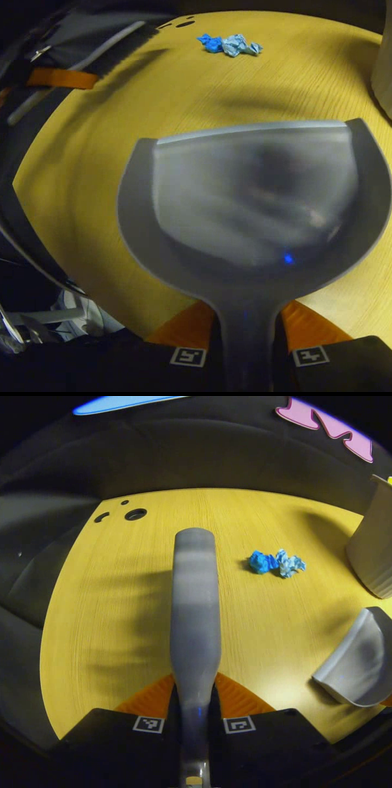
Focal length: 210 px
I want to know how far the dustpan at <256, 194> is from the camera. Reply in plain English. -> Looks like 16.0 cm.
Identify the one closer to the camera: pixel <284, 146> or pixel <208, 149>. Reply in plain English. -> Looks like pixel <284, 146>.
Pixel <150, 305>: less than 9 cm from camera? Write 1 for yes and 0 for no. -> 0
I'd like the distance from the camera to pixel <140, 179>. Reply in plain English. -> 18.3 cm, roughly.
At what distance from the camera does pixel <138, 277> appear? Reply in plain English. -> I'd estimate 17.9 cm.
